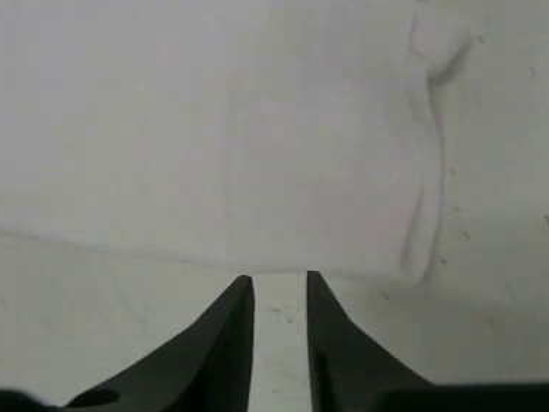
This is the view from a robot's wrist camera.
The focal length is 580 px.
Estimate the distance from the camera to pixel (299, 254).
That's 8.7 inches.
What's the camera's distance to pixel (118, 331)?
It's roughly 11.6 inches from the lens.
Report the point-to-point distance between pixel (484, 246) and pixel (299, 254).
Looks like 2.8 inches.
Distance from pixel (535, 351) to pixel (519, 179)?
My estimate is 2.0 inches.
What is the depth separation between pixel (402, 342) and pixel (219, 152), the farther of the two?
About 1.9 inches.
Find the depth of pixel (535, 351).
The camera is 6.6 inches from pixel (535, 351).
